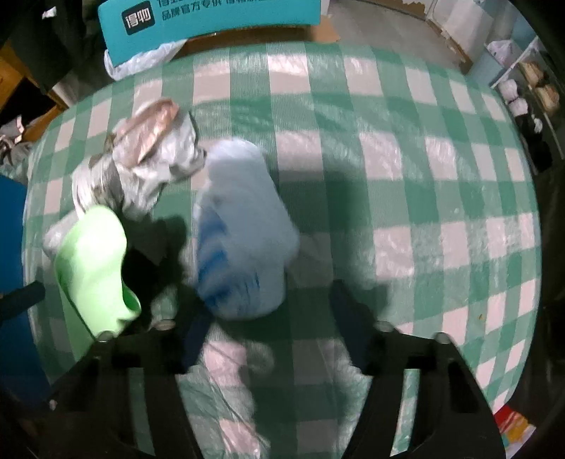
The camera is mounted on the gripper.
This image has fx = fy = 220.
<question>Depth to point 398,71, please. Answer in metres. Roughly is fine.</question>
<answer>It's 0.13m away.</answer>
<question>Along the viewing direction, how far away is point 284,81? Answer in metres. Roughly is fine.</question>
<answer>0.14m.</answer>
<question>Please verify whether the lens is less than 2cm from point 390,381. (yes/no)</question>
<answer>No.</answer>
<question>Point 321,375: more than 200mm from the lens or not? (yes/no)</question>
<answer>No.</answer>
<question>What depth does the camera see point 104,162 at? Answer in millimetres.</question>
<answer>It's roughly 104mm from the lens.</answer>
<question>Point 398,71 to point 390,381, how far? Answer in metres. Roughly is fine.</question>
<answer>My estimate is 0.21m.</answer>
